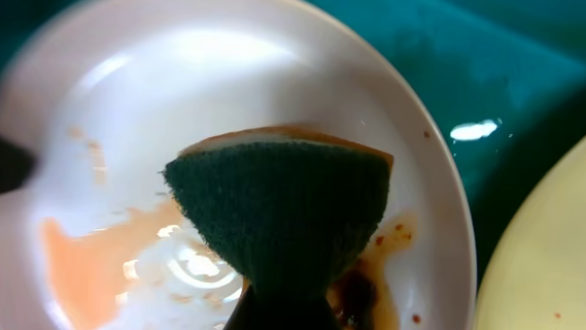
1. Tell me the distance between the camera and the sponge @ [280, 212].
7 cm
